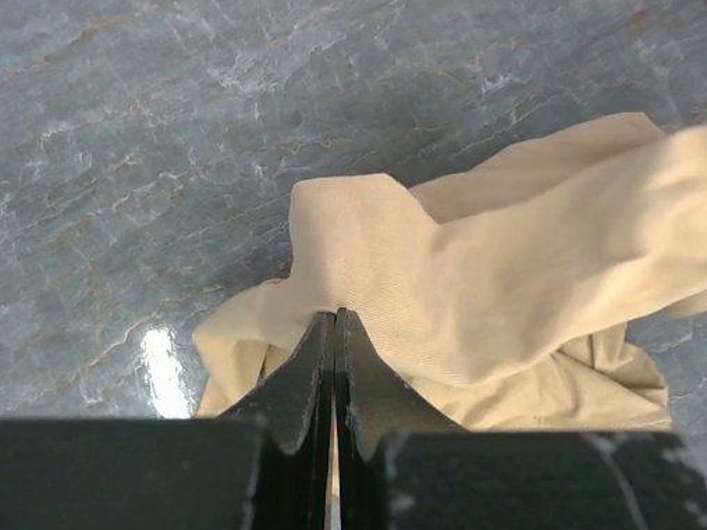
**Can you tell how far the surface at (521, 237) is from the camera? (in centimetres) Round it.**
Roughly 21 centimetres from the viewpoint.

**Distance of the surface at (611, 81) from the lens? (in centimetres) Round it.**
Maybe 42 centimetres.

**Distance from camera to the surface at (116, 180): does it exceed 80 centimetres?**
No.

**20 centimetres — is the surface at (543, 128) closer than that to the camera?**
No.

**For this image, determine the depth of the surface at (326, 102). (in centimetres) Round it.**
Approximately 39 centimetres.

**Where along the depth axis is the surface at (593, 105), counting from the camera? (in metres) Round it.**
Approximately 0.42 metres.

